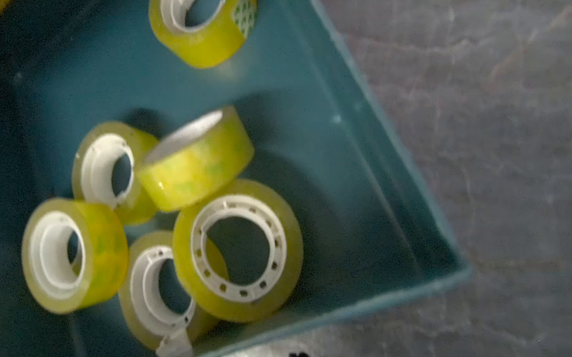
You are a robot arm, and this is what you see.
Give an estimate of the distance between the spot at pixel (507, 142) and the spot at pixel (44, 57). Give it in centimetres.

24.7 cm.

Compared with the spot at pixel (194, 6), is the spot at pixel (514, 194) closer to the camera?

Yes.

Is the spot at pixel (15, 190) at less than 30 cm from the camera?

Yes.

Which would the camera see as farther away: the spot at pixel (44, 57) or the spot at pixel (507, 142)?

The spot at pixel (44, 57).

